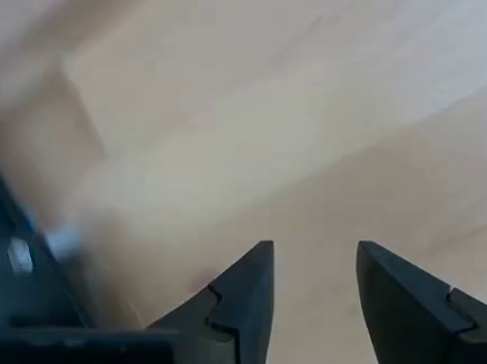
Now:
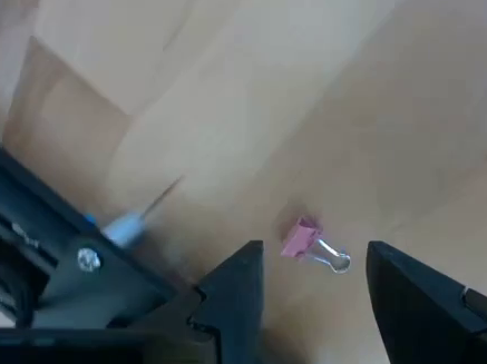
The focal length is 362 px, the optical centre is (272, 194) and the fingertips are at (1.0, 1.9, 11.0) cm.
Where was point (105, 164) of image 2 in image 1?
[67, 186]
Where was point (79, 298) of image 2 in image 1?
out of view
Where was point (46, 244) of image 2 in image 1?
out of view
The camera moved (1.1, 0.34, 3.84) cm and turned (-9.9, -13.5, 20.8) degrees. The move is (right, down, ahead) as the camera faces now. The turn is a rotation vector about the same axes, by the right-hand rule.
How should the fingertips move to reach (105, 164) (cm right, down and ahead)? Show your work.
Match in image 1: (67, 186)
Lens distortion: small
Without the rotation = (67, 186) rotated by (9.9, 13.5, -20.8) degrees = (165, 180)
Parallax in x = 165 − 105 = 60 px
Pixels from centre = 165 − 272 = -107 px
Depth = (focal length × move right − pixels from centre × move ahead) ÷ parallax = (362 × 1.1 − (-107) × 3.84) ÷ 60 = (398.2 − (-410.88)) ÷ 60 = 809.08 ÷ 60 = 13.5 cm
Right of the camera = (x − centre x) × depth ÷ focal length = (105 − 272) × 13.5 ÷ 362 = -6.2 cm
Down from the camera = (y − centre y) × depth ÷ focal length = (164 − 194) × 13.5 ÷ 362 = -1.1 cm
From the fingertips = (right, down, depth) − fingertips = (-6.2, -1.1, 13.5) − (1.0, 1.9, 11.0) = (-7.2, -3.0, 2.5) cm
Would closing now pinch that exact spot? no
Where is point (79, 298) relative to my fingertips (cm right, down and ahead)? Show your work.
Match in image 1: out of view, so can't triangulate
Depth by eye ≈ 14.3 cm
Right of the camera = (x − centre x) × depth ÷ focal length = (79 − 272) × 14.3 ÷ 362 = -7.6 cm
Down from the camera = (y − centre y) × depth ÷ focal length = (298 − 194) × 14.3 ÷ 362 = 4.1 cm
From the fingertips = (right, down, depth) − fingertips = (-7.6, 4.1, 14.3) − (1.0, 1.9, 11.0) = (-8.6, 2.2, 3.3) cm
Would closing now pinch that exact spot? no
